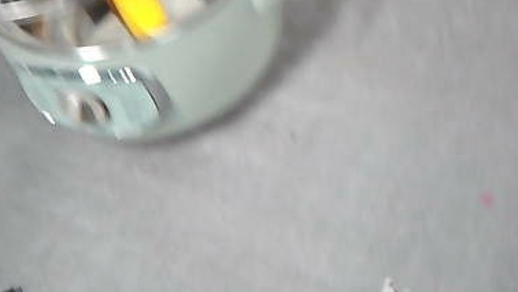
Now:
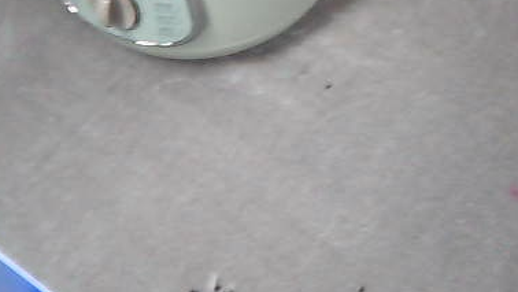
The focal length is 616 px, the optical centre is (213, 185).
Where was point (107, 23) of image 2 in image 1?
[81, 123]
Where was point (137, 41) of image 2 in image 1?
[112, 133]
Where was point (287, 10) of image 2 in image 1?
[241, 77]
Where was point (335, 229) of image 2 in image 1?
[327, 267]
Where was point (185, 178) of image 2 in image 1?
[179, 248]
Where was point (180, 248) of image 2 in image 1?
out of view
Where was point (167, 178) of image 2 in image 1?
[163, 251]
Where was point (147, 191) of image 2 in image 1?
[146, 267]
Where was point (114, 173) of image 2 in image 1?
[112, 257]
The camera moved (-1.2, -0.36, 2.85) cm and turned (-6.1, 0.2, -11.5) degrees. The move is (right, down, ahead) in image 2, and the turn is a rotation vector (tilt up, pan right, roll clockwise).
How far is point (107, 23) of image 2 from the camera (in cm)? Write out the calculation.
In image 1: (81, 123)
Lens distortion: small
With the camera's turn undone = (81, 123) rotated by (6.1, -0.2, 11.5) degrees = (98, 30)
Disparity in x = 98 - 107 = -9 px, too small to triangulate
Depth by eye ~ 44.3 cm
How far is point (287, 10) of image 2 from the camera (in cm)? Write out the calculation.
In image 1: (241, 77)
Lens distortion: small
With the camera's turn undone = (241, 77) rotated by (6.1, -0.2, 11.5) degrees = (268, 16)
Disparity in x = 268 - 287 = -19 px
Pixels from centre = 268 - 213 = 55 px
Depth = (focal length * move right - pixels from centre * move ahead) / disparity = (616 * (-1.2) - 55 * 2.85) / (-19) = (-739.2 - 156.75) / (-19) = -895.95 / (-19) = 47.2 cm
